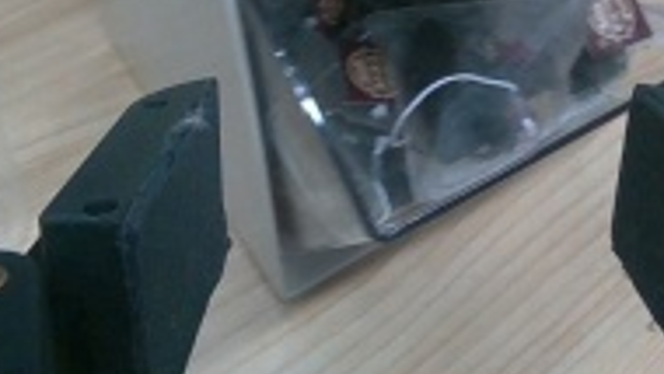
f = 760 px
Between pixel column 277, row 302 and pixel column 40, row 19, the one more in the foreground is pixel column 277, row 302.
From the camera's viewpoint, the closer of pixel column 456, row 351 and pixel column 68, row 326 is pixel column 68, row 326.
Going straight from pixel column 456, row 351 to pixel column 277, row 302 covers fifty-four millimetres.
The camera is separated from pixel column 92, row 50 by two hundred eighty-one millimetres.
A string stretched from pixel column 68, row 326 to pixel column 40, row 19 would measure two hundred forty-two millimetres.
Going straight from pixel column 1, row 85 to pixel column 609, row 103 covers two hundred five millimetres.
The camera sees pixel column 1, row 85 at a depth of two hundred seventy millimetres.
